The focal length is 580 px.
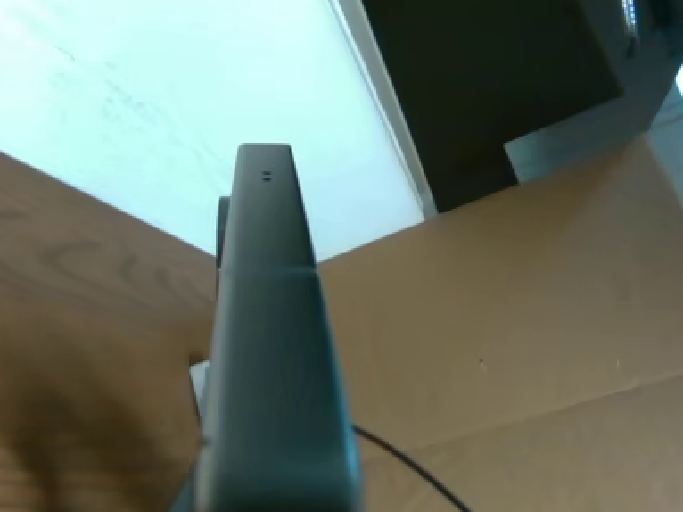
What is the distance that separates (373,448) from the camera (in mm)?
1129

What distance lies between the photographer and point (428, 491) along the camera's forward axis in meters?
1.074

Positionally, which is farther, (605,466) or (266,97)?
(605,466)

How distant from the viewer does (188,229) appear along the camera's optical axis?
2.902 feet

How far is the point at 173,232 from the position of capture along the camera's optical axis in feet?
2.874

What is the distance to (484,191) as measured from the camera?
117.1 centimetres

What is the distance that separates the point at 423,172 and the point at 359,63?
381 millimetres

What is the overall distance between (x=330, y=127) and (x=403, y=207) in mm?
388

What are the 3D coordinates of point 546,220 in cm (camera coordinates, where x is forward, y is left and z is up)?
(111.7, -37.4, 6.4)

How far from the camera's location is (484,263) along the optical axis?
44.63 inches

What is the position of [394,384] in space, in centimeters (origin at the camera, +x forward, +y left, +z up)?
(113.4, -10.1, -25.0)

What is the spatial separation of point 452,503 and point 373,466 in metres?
0.159

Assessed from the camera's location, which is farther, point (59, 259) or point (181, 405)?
point (181, 405)

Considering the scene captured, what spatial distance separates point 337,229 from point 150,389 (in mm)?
529

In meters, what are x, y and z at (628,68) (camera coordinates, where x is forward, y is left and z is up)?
(1.026, -0.472, 0.310)

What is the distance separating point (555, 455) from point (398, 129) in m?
0.619

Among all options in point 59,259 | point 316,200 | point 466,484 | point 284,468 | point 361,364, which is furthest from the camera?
point 361,364

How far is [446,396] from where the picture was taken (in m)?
1.096

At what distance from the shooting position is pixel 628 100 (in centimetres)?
113.5

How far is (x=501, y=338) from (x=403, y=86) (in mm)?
511

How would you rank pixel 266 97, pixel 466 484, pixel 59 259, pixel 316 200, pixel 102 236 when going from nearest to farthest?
1. pixel 59 259
2. pixel 266 97
3. pixel 102 236
4. pixel 316 200
5. pixel 466 484

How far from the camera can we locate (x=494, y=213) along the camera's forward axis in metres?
1.152

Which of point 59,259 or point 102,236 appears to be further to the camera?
point 102,236
